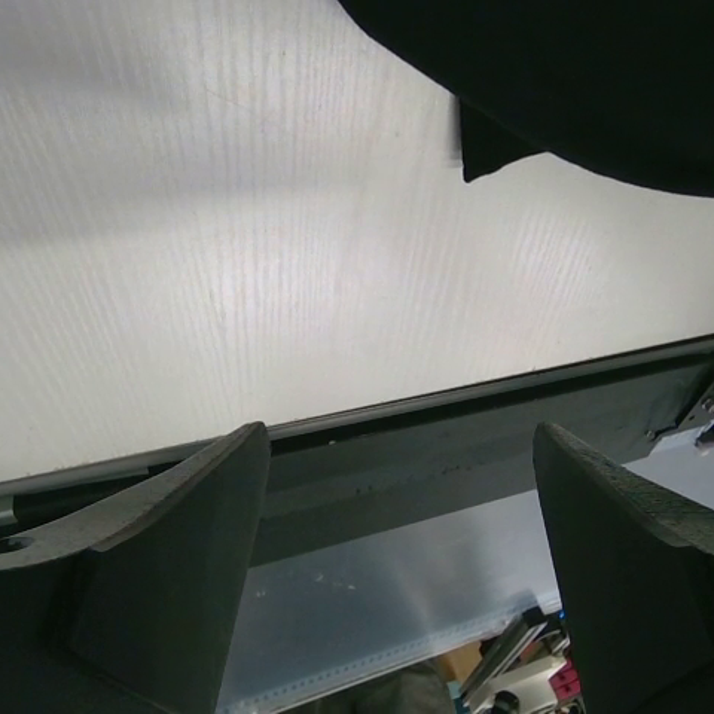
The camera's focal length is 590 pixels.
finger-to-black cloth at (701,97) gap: 0.190 m.
